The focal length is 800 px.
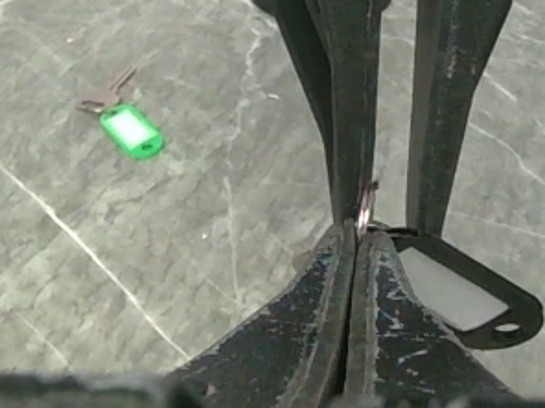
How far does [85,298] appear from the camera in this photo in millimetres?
386

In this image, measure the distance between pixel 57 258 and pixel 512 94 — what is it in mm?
295

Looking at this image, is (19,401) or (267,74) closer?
(19,401)

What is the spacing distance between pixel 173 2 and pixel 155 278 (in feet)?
0.904

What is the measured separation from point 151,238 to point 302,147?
0.106 metres

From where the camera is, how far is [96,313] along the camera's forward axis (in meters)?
0.380

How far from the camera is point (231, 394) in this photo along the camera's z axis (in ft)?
0.251

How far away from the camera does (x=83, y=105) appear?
1.643ft

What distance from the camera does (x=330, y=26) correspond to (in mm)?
141

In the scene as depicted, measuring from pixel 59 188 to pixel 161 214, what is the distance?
0.060m

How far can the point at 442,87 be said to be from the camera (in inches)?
5.69

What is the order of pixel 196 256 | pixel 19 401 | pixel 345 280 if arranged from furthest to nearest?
pixel 196 256 → pixel 345 280 → pixel 19 401

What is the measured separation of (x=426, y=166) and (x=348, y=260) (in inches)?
1.43

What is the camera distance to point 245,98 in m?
0.505

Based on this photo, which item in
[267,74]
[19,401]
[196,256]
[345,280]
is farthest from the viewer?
[267,74]

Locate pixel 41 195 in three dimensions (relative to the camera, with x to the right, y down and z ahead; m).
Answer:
(-0.119, -0.005, 0.441)

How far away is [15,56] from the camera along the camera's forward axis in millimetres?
546

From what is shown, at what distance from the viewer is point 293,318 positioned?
99mm

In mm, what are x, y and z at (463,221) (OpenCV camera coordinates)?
(102, 9, 417)

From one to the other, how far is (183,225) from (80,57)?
181 mm

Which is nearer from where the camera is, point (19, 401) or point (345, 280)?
point (19, 401)

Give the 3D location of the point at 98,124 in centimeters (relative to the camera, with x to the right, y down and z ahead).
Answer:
(-10.0, -4.8, 48.7)
